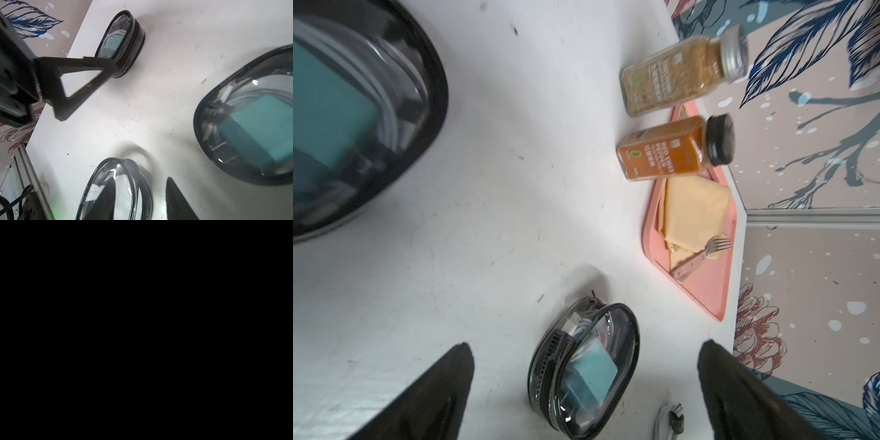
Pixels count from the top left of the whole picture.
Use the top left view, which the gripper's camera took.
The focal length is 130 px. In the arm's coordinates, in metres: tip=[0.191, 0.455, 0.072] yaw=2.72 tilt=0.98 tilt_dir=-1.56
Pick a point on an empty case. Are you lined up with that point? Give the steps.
Empty case: pixel (126, 187)
Where the gripper would land if lowered straight down: (169, 178)
Gap right in the picture: about -0.038 m
Gap up in the picture: about -0.008 m
Picture right, in the arm's axes = (cos(yaw), sin(yaw)) = (cos(2.72), sin(2.72)) = (-0.912, 0.409)
Picture up, in the arm's axes = (-sin(yaw), cos(yaw)) = (-0.409, -0.912)
Move = gap right * picture right + gap up * picture up = -0.038 * (-0.912, 0.409) + (-0.008) * (-0.409, -0.912) = (0.038, -0.008) m
New position = tip + move = (0.191, 0.455) + (0.038, -0.008) = (0.229, 0.447) m
Distance to move = sqrt(0.038^2 + (-0.008)^2) = 0.039 m
Lined up (within 0.02 m)? 0.039 >= 0.02, so no
